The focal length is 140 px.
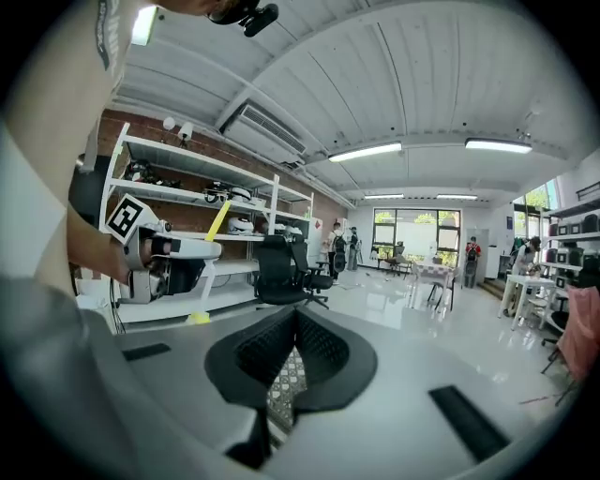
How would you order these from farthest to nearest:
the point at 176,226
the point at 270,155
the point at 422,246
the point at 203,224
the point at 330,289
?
the point at 422,246 > the point at 330,289 > the point at 270,155 > the point at 203,224 > the point at 176,226

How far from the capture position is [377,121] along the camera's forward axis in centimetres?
163.1

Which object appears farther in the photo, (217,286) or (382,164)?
(382,164)

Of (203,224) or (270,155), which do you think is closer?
(203,224)

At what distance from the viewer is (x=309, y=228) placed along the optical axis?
9.448 feet

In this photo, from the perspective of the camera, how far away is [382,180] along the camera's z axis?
3599mm

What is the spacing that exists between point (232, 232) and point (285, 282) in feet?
3.29

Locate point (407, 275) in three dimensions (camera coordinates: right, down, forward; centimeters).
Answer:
(400.1, 139.9, 437.9)

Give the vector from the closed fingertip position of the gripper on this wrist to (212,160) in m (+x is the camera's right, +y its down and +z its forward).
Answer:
(-0.980, -0.929, 1.254)

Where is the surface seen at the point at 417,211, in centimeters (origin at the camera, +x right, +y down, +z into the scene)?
(468.4, -101.6, 457.2)

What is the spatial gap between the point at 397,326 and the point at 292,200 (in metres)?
3.00

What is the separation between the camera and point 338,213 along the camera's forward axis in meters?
5.43

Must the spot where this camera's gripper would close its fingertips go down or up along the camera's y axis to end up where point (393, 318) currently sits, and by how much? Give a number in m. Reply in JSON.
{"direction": "down", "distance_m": 1.198}

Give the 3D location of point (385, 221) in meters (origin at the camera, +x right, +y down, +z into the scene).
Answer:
(3.688, -0.656, 5.432)

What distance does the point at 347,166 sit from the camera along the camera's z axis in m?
3.20

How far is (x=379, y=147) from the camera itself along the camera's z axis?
174.5 centimetres

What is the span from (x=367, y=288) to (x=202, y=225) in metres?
3.64

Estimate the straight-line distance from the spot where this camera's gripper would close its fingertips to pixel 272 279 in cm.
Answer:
183.7

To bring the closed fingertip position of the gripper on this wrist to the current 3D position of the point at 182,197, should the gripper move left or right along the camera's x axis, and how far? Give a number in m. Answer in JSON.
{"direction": "left", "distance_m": 1.286}

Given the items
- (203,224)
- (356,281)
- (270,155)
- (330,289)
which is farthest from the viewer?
(356,281)

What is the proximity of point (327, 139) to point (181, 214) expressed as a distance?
2730 millimetres

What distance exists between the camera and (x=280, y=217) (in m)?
2.83

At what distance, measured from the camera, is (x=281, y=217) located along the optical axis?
2.87 m

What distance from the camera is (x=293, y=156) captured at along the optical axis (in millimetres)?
2484

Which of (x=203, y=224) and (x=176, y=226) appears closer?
(x=176, y=226)

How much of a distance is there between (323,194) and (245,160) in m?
2.82

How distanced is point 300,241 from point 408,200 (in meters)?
5.20
